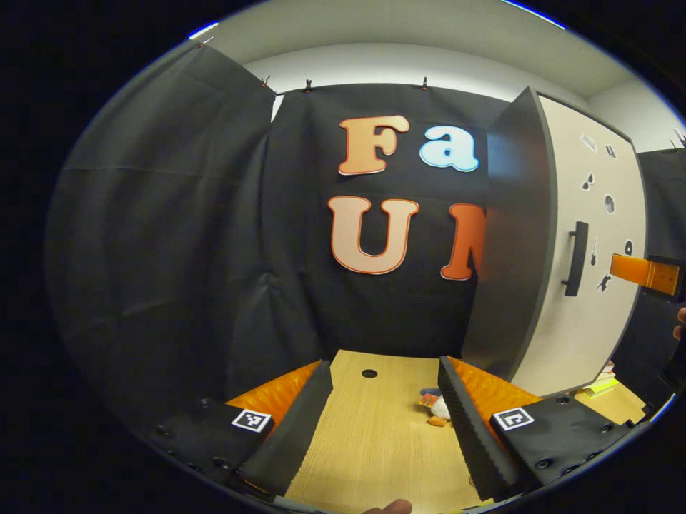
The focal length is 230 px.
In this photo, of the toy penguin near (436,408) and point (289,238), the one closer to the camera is the toy penguin near (436,408).
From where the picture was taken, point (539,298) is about 12 inches away.
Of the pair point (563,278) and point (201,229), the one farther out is point (201,229).
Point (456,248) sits 29 inches from the camera.
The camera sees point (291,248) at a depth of 36 inches.
